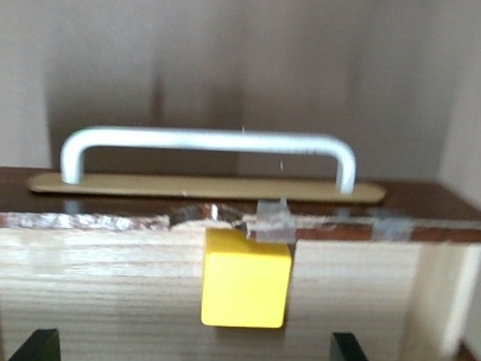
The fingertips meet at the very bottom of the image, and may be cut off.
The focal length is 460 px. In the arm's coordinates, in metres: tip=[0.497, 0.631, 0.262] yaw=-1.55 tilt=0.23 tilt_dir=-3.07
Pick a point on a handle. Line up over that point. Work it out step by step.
Handle: at (196, 139)
Where the gripper would land: (206, 228)
Gap right in the image: about -0.005 m
Gap up in the image: about 0.044 m
Image right, in the arm's axes = (cos(yaw), sin(yaw)) = (cos(-1.55), sin(-1.55)) = (0.021, -1.000)
Image up, in the arm's axes = (-sin(yaw), cos(yaw)) = (1.000, 0.021)
Move = gap right * image right + gap up * image up = -0.005 * (0.021, -1.000) + 0.044 * (1.000, 0.021) = (0.044, 0.006) m
Goal = tip + move = (0.497, 0.631) + (0.044, 0.006) = (0.541, 0.637) m
Distance to move = sqrt(0.044^2 + 0.006^2) = 0.044 m
Lined up already (within 0.02 m)? 0.044 >= 0.02, so no
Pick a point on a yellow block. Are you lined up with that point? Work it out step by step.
Yellow block: at (246, 272)
Where the gripper would land: (206, 228)
Gap right in the image: about 0.023 m
Gap up in the image: about -0.040 m
Image right, in the arm's axes = (cos(yaw), sin(yaw)) = (cos(-1.55), sin(-1.55)) = (0.021, -1.000)
Image up, in the arm's axes = (-sin(yaw), cos(yaw)) = (1.000, 0.021)
Move = gap right * image right + gap up * image up = 0.023 * (0.021, -1.000) + (-0.040) * (1.000, 0.021) = (-0.040, -0.024) m
Goal = tip + move = (0.497, 0.631) + (-0.040, -0.024) = (0.457, 0.607) m
Distance to move = sqrt((-0.040)^2 + (-0.024)^2) = 0.047 m
Lined up (within 0.02 m)? 0.047 >= 0.02, so no
